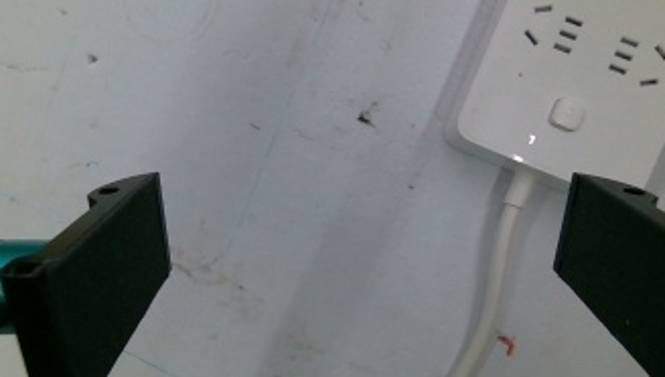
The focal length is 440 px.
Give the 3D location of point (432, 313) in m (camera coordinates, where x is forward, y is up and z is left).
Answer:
(0.227, -0.064, -0.051)

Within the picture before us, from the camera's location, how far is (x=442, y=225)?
0.745 ft

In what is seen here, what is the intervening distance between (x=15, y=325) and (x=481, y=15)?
9.08 inches

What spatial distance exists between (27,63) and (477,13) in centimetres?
24.8

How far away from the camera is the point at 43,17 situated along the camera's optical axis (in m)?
0.242

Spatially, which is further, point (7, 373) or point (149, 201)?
point (7, 373)

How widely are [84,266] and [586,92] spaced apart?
204mm

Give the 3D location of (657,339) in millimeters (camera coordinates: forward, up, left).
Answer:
(77, -26, -56)

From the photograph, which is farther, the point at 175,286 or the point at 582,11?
the point at 175,286

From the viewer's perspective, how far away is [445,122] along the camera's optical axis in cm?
22.6

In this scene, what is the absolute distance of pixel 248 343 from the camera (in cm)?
23.4

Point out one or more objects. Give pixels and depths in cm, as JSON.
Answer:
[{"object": "bare white mat", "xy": [280, 146], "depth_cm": 23.3}]

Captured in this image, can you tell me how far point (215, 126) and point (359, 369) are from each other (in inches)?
5.87

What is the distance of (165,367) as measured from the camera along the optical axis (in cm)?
23.7

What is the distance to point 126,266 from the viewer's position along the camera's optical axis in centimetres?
8.4

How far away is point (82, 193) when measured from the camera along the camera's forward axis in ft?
0.787

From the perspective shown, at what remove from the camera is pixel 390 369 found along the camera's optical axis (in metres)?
0.229

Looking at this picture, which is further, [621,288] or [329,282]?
[329,282]
